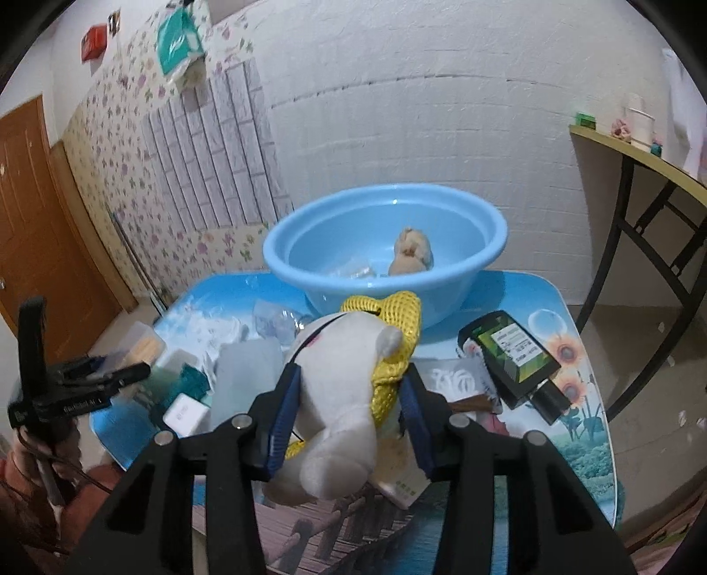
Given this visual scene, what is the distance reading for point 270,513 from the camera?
0.470 ft

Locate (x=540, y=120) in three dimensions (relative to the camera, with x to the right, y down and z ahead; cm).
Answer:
(51.3, -48.1, 47.5)

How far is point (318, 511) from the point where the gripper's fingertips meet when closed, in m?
0.114

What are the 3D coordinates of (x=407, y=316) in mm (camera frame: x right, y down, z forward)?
(29, 9, 135)

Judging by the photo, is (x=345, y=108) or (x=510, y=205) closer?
(x=345, y=108)

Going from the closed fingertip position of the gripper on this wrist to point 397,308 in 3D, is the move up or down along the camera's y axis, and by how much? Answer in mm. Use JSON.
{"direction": "up", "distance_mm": 31}

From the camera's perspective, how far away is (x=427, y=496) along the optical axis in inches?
5.56

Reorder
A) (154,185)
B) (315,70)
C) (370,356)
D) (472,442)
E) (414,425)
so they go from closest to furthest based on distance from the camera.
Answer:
(472,442)
(414,425)
(370,356)
(315,70)
(154,185)

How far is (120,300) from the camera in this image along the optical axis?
1.507m

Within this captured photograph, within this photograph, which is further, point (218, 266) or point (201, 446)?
point (218, 266)

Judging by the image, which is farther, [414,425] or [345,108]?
[345,108]

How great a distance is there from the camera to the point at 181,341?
0.321 meters

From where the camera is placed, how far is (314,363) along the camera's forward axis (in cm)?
11.9

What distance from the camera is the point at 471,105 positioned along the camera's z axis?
52.2cm

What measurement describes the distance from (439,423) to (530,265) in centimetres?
92.3

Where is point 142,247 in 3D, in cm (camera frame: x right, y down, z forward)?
(-120.1, -29.2, 120.2)

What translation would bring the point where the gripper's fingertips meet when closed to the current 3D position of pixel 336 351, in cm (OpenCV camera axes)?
(-0.8, -1.2, -0.7)

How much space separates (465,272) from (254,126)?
2.712 feet

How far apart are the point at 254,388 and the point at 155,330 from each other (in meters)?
0.286

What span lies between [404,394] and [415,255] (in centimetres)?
22.0

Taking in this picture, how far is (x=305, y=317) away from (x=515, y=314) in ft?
0.739

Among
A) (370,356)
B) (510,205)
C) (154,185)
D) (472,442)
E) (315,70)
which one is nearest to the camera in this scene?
(472,442)

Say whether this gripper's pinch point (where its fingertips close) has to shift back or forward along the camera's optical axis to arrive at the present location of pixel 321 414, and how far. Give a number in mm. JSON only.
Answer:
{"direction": "back", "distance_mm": 26}

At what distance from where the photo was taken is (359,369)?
115 mm

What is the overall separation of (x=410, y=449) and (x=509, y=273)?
26.9 cm

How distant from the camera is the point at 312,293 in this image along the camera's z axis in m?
0.252

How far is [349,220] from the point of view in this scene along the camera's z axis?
14.68 inches
